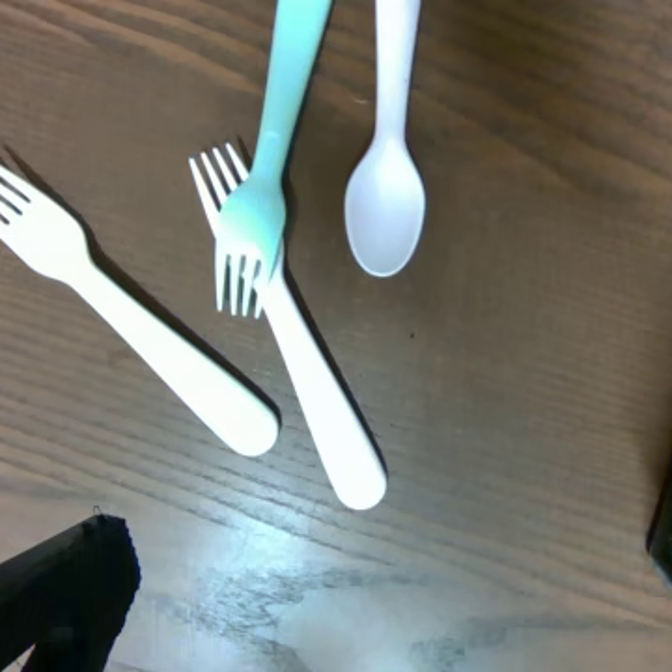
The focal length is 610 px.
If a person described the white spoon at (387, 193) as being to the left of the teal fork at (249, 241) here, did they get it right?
no
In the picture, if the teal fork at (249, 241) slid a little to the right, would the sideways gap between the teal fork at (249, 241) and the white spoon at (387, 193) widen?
no
